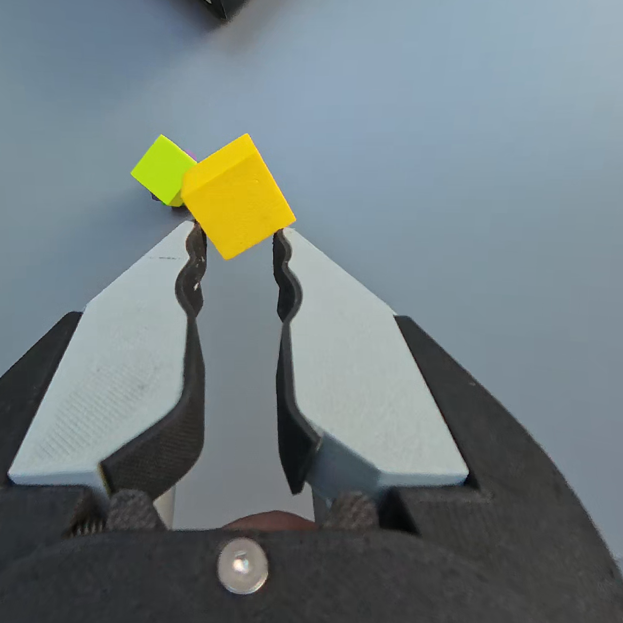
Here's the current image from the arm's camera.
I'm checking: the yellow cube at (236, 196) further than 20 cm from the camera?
no
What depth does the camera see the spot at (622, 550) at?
34.7 cm
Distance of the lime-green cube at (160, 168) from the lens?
20.0 cm
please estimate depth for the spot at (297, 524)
32.7 cm
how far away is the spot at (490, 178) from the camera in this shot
28.7 cm
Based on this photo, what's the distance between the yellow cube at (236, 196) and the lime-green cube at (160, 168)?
10.7 cm
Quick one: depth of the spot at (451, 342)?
30.9 cm
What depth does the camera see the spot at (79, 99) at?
25.6 cm
